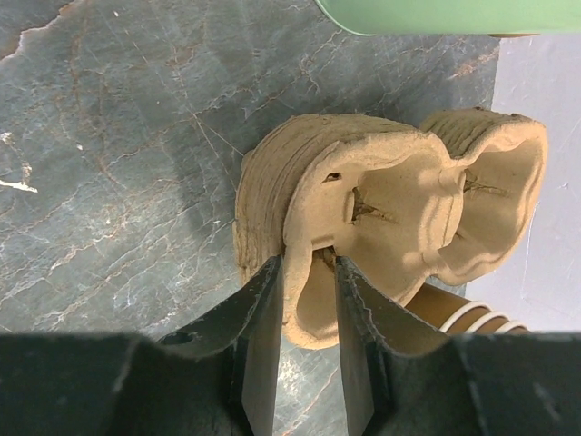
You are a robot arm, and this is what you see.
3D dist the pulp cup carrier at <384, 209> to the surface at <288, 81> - 8.8 cm.
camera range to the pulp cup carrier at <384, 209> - 20.6 cm.
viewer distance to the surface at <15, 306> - 17.8 cm.
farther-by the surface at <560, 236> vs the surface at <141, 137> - 18.4 cm.
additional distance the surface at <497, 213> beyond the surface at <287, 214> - 11.6 cm.
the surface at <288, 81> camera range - 21.6 cm.
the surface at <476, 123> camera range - 21.0 cm.
